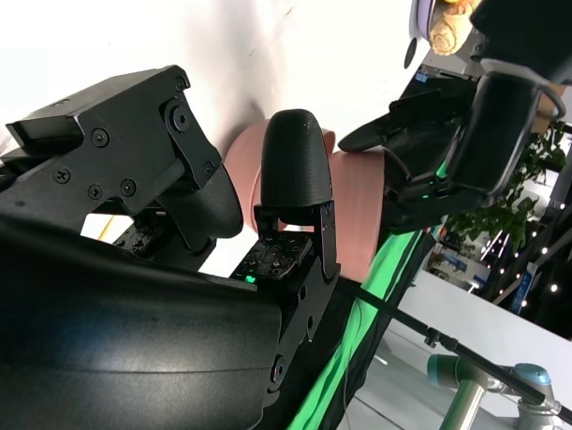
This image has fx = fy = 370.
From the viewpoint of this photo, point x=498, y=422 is 1.323 metres away.
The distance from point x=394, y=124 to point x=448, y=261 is 5.085 metres.
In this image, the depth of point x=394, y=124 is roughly 0.306 metres.
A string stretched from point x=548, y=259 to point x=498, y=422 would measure 4.051 metres.
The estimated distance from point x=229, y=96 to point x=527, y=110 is 0.236 metres.
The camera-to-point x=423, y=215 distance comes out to 0.297 metres.
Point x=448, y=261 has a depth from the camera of 4.890 metres.
